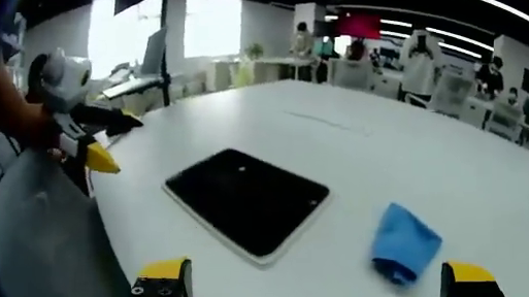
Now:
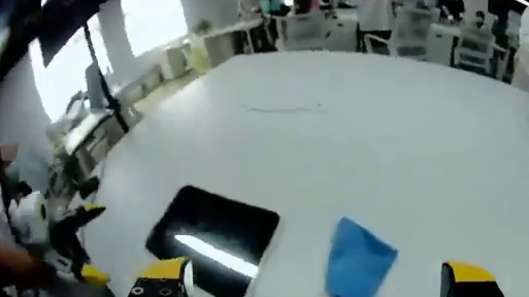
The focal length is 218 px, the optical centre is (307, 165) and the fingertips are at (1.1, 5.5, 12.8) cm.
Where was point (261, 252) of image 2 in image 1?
[304, 215]
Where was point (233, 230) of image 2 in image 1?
[275, 192]
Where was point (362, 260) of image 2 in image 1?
[411, 240]
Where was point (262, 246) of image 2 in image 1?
[306, 211]
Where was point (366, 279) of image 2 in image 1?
[414, 258]
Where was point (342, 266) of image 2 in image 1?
[393, 240]
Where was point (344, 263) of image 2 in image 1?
[395, 238]
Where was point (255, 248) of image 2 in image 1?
[297, 211]
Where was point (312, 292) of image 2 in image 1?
[354, 261]
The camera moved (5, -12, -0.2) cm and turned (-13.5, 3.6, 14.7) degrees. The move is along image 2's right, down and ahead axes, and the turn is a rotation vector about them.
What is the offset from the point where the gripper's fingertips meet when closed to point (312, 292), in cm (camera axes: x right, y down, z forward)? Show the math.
Match in image 1: (354, 261)
Lens distortion: too large to triangulate
Estimated depth ≈ 24.0 cm
Right of the camera ≈ 0.6 cm
Down from the camera ≈ 15.8 cm
From the fingertips = (right, down, depth) - fingertips = (0.6, 15.8, 24.0) - (1.1, 5.5, 12.8) = (-0.5, 10.3, 11.2) cm
Between the fingers? no
